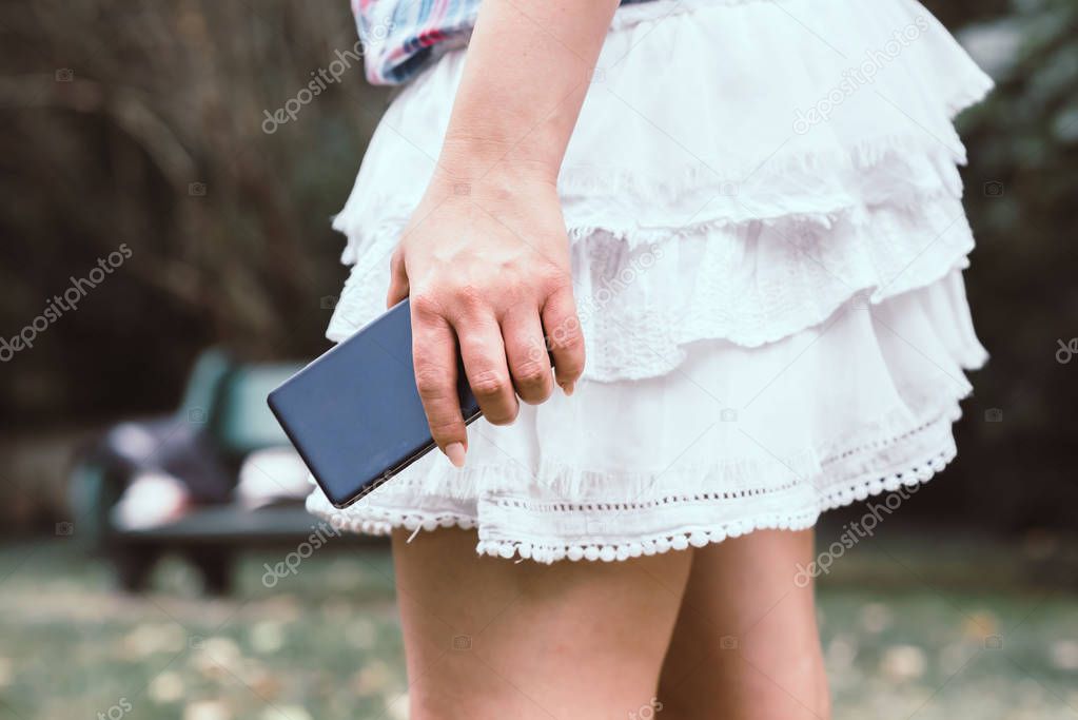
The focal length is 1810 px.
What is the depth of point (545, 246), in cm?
102.1
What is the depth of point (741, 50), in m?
1.195
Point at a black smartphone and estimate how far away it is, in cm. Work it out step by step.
Position in the image: (360, 410)
Edges: (315, 479), (408, 302)
Apparent span = sqrt((408 - 315)^2 + (479 - 302)^2) = 200 px
Physical span ≈ 11.8 cm
Depth = focal length * physical span / apparent span = 1810 * 11.8 / 200 = 106.8 cm
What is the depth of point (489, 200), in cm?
103.1
